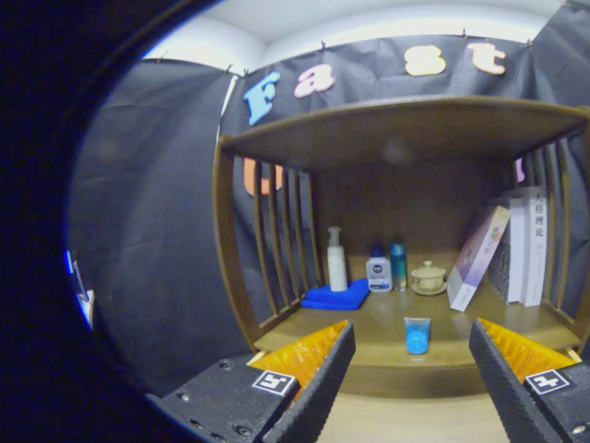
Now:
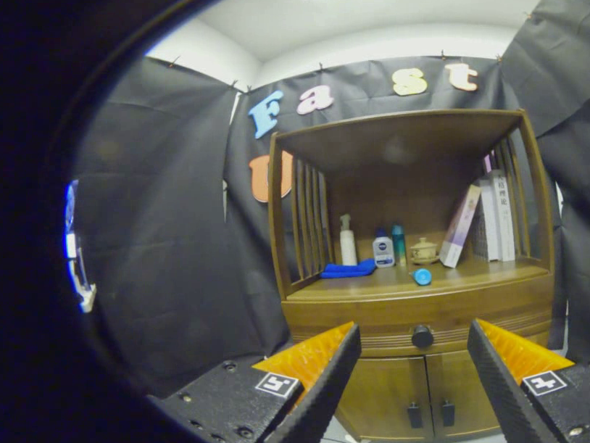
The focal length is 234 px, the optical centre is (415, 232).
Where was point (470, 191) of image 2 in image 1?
[496, 214]
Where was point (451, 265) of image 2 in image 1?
[459, 309]
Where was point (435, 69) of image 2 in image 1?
[455, 48]
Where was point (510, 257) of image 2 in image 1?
[535, 302]
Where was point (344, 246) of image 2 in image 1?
[332, 266]
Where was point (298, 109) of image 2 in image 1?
[296, 91]
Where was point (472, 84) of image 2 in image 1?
[499, 67]
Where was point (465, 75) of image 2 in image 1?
[491, 56]
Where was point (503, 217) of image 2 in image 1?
[535, 252]
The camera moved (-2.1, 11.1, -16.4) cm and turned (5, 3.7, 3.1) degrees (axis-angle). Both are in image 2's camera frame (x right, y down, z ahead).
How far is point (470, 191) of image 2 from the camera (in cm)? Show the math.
In image 1: (496, 214)
Lens distortion: too large to triangulate
Estimated depth ≈ 58.6 cm
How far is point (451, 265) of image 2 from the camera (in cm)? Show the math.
In image 1: (459, 309)
Lens distortion: too large to triangulate
Estimated depth ≈ 58.3 cm
